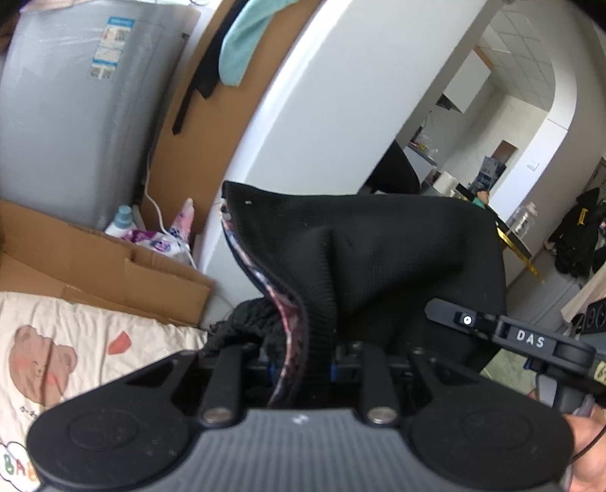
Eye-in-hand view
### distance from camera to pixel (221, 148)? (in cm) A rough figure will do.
About 70 cm

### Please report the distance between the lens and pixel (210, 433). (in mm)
About 49 mm

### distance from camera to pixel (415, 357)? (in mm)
About 84 mm

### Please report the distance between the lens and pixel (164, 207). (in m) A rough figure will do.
About 0.81 m

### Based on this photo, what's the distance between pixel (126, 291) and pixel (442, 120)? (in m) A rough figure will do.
About 2.84 m

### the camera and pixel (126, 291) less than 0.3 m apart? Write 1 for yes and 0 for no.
0

